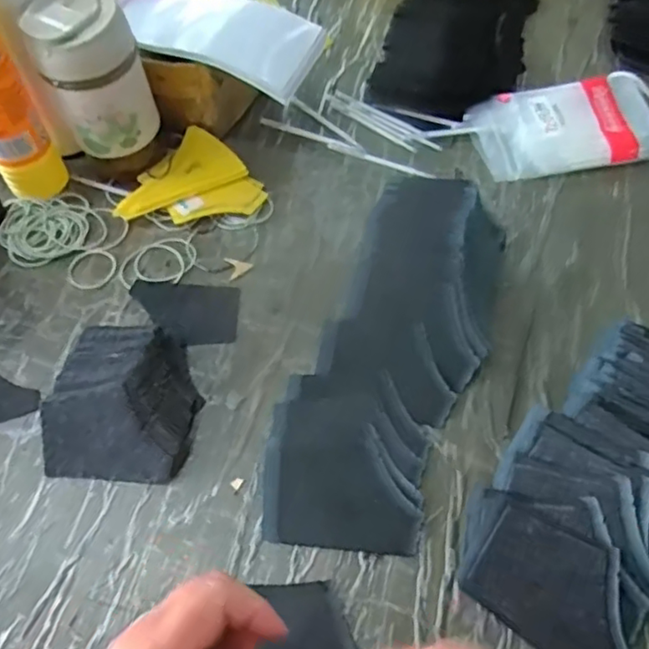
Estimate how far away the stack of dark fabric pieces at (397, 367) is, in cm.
45.3
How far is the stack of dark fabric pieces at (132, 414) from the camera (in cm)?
45.0
